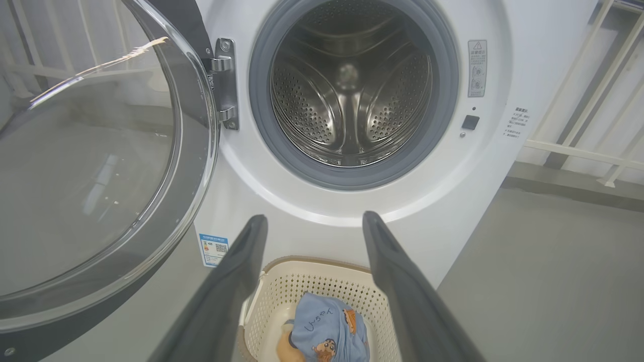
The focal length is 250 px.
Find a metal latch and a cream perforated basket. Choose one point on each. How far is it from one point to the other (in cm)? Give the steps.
Metal latch: pixel (220, 64), depth ~ 36.1 cm
Cream perforated basket: pixel (294, 275), depth ~ 55.3 cm
Gap across the image ~ 38.3 cm
Depth gap = 55.3 - 36.1 = 19.2 cm
Distance = sqrt(gap across the image**2 + depth gap**2) = sqrt(38.3**2 + 19.2**2) = 42.8 cm
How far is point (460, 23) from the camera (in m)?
0.34
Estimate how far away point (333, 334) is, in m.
0.44
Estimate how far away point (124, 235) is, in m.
0.28
